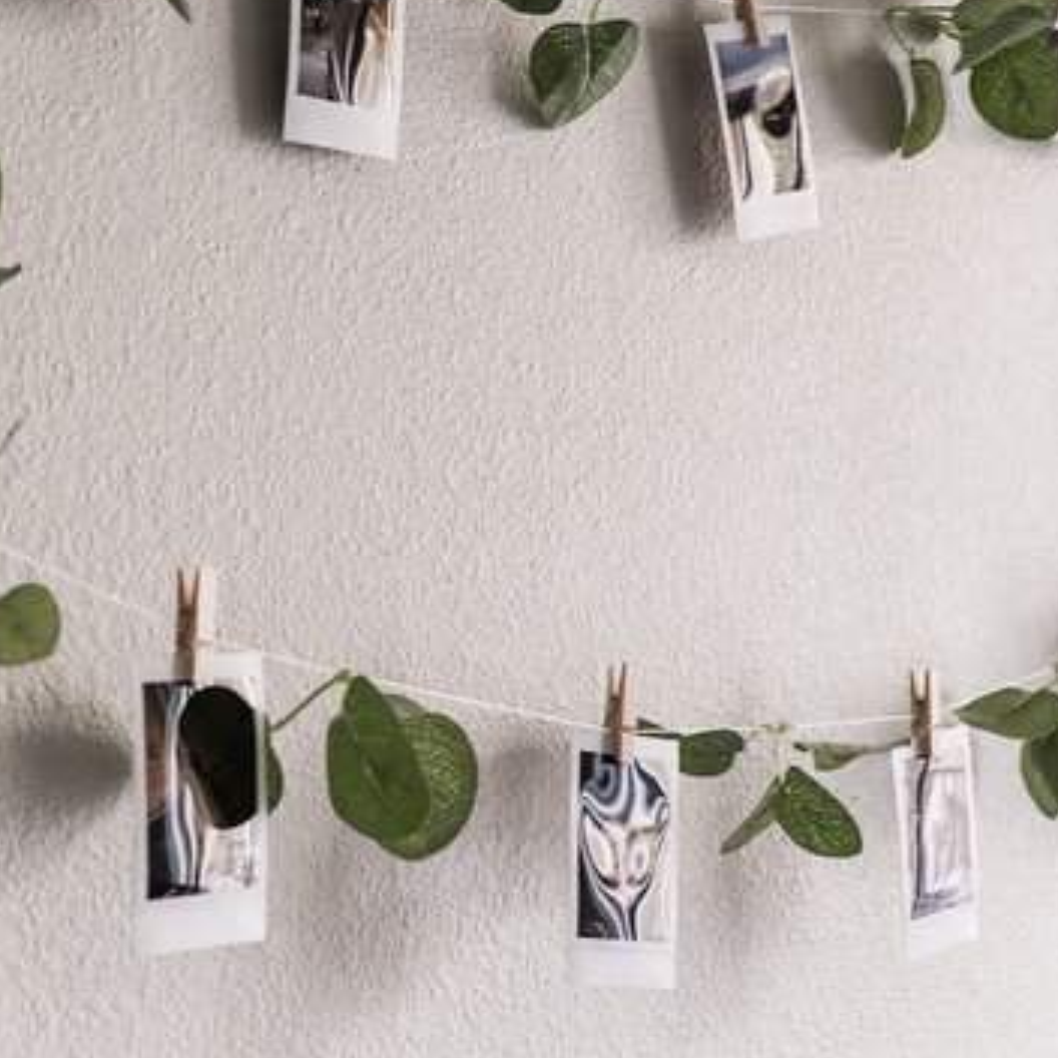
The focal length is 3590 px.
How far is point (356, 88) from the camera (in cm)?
111.6
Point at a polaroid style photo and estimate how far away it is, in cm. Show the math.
Pixel: (202, 807)
Opposite edges: (196, 948), (208, 647)
Size in pixels = sqrt((208 - 196)^2 + (948 - 647)^2) = 301 px
True size ≈ 8.8 cm
Distance = focal length * true size / size in pixels = 3590 * 8.8 / 301 = 105.0 cm
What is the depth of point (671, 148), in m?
1.22
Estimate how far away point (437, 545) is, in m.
1.13
